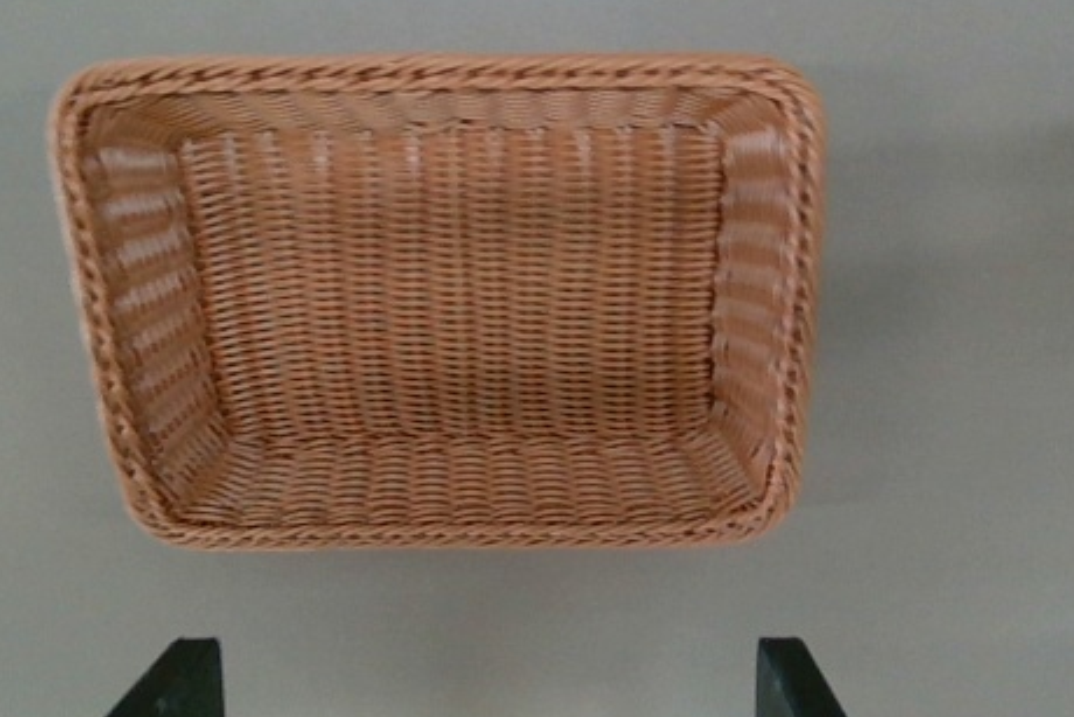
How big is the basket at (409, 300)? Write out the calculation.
Real size ~ 34.1 cm
Edges: (80, 302), (813, 302)
Apparent size = 813 - 80 = 733 px
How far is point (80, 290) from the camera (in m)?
0.416
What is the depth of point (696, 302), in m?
0.476
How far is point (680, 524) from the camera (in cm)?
45.9
